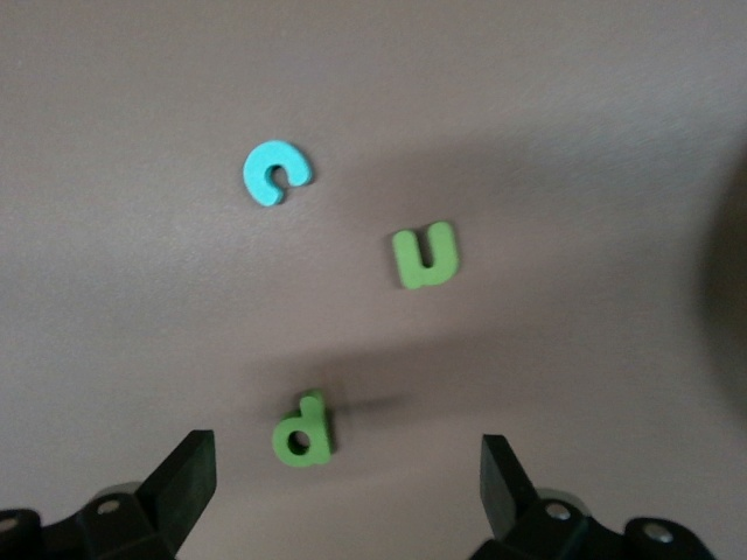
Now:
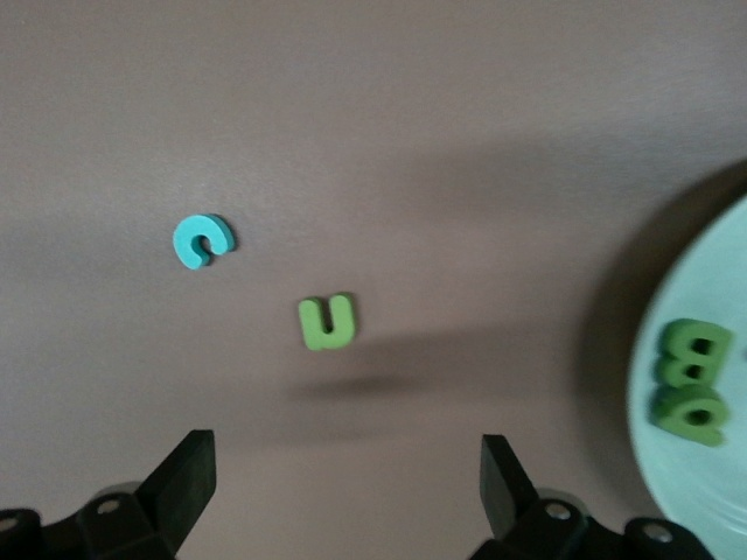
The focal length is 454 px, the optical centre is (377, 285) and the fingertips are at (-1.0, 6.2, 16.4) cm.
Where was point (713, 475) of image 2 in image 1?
out of view
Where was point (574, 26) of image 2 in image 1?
out of view
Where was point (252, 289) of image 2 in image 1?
[335, 226]
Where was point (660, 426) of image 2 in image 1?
out of view
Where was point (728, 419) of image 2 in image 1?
out of view
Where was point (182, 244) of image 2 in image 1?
[254, 176]
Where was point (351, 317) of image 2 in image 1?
[454, 248]
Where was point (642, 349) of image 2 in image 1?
out of view
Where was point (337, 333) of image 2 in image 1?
[438, 268]
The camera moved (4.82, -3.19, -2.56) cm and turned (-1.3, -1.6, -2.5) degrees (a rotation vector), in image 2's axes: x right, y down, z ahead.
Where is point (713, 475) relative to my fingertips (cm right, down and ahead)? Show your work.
Same point in image 1: out of view, so can't triangulate
Depth by eye: about 20.7 cm
Right of the camera: about 15.5 cm
Down from the camera: about 8.8 cm
Offset = (right, down, depth) - fingertips = (15.5, 8.8, 20.7) - (-1.0, 6.2, 16.4) = (16.5, 2.6, 4.3) cm
Between the fingers? no
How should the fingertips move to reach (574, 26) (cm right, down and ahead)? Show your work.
Same point in image 1: out of view, so can't triangulate
Depth by eye: about 18.3 cm
Right of the camera: about 8.1 cm
Down from the camera: about -10.6 cm
Offset = (right, down, depth) - fingertips = (8.1, -10.6, 18.3) - (-1.0, 6.2, 16.4) = (9.1, -16.8, 1.9) cm
Between the fingers? no
